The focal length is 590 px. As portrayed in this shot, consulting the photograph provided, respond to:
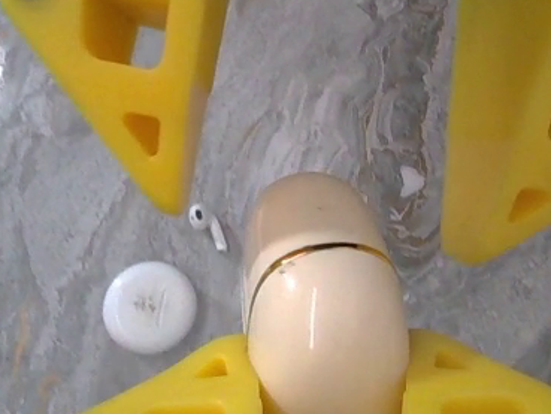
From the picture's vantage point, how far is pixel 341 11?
0.408 metres

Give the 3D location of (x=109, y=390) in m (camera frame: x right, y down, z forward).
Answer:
(-0.089, 0.098, 0.334)

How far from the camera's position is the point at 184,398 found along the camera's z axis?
0.076 metres

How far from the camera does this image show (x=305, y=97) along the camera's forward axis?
389 millimetres

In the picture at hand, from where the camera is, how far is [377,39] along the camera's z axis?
1.338 feet

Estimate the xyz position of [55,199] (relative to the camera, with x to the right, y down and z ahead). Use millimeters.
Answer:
(-126, -5, 349)

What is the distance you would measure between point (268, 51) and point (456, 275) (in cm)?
19.6

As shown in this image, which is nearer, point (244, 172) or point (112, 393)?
point (112, 393)

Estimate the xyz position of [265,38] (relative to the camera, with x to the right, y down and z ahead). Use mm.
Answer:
(-7, -116, 393)

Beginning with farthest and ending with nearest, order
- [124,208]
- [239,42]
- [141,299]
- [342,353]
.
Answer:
[239,42], [124,208], [141,299], [342,353]

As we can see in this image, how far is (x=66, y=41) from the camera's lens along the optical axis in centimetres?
7.8

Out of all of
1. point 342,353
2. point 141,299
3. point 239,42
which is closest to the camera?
point 342,353

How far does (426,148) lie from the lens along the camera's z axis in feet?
1.304

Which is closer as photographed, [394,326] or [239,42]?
[394,326]

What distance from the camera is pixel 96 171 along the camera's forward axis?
0.356 m

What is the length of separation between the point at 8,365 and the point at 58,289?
0.146ft

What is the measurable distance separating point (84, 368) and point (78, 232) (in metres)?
0.074

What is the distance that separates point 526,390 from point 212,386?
0.039 m

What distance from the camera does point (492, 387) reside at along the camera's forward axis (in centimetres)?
7.3

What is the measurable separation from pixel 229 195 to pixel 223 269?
0.046m

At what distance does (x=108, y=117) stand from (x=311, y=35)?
337 millimetres

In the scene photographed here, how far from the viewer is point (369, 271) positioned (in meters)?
0.079
